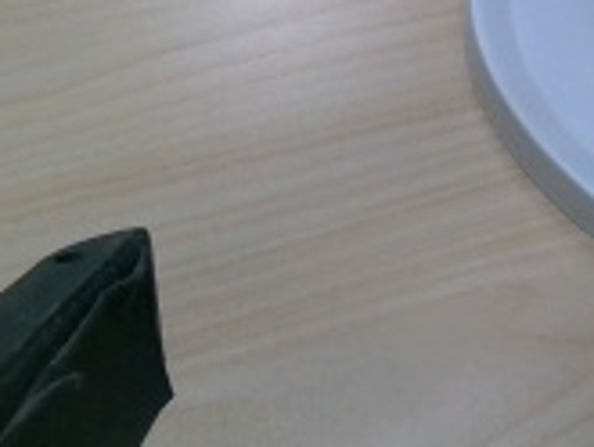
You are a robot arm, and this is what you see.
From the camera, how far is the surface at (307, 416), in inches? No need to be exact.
The camera is 7 inches from the surface at (307, 416).
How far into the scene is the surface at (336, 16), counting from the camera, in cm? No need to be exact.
Its depth is about 25 centimeters.
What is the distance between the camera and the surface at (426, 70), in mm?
233 millimeters, roughly.
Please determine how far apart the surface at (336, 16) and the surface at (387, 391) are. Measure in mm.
Estimated: 127 millimeters.
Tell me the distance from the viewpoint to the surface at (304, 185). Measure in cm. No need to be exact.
21 centimeters or so.
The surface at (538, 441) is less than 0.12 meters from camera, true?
Nope.
